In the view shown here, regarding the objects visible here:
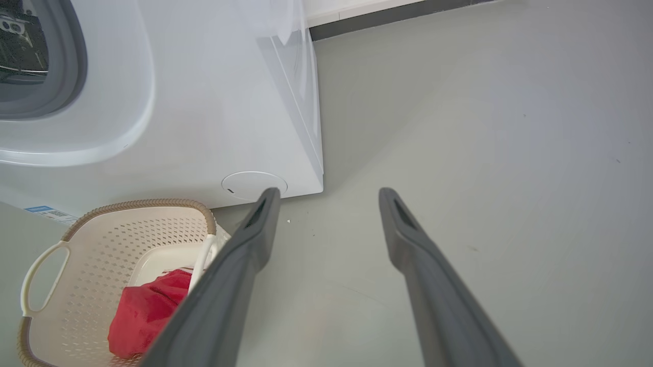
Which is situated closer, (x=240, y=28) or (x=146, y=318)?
(x=240, y=28)

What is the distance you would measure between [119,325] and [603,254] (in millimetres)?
734

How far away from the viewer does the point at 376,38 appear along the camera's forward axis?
75.4 centimetres

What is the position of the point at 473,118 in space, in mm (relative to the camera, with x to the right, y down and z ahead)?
(322, -134, 536)

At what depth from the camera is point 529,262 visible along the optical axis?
383 millimetres

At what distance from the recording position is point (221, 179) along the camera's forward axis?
0.425 meters

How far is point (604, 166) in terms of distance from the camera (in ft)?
1.386

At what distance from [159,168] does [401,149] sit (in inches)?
17.74

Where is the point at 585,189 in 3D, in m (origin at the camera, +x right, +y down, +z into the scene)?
(0.449, 0.016, 0.412)

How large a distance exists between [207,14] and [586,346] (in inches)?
23.36

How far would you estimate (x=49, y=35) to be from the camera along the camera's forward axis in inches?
8.76

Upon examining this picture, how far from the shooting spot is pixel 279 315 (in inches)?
16.79

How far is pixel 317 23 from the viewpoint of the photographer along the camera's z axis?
78.5 centimetres

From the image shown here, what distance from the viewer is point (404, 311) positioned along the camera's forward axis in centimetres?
38.8

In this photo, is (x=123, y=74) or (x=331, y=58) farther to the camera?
(x=331, y=58)

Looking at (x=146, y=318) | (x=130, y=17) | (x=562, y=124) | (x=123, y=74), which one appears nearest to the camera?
(x=130, y=17)

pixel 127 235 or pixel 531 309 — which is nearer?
pixel 531 309

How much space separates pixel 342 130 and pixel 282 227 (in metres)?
0.268

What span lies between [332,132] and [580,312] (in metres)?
0.534

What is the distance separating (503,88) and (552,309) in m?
0.456

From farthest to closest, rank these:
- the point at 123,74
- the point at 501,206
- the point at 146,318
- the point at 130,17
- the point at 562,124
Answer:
1. the point at 562,124
2. the point at 501,206
3. the point at 146,318
4. the point at 123,74
5. the point at 130,17

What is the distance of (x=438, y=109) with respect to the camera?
0.570 m

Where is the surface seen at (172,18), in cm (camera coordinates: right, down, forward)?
(-12.8, -13.7, 20.6)
